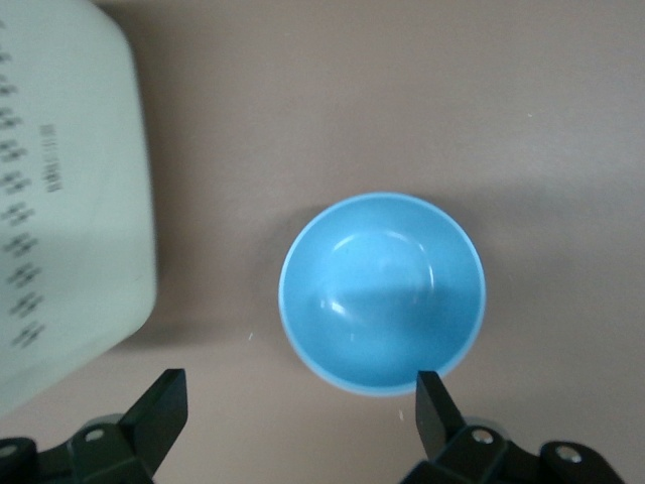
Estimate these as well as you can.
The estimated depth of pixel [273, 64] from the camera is 0.29 m.
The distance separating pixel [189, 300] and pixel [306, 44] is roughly 0.22 m.
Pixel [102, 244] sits 0.22 m from the camera.
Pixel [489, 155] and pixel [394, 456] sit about 0.26 m from each other.
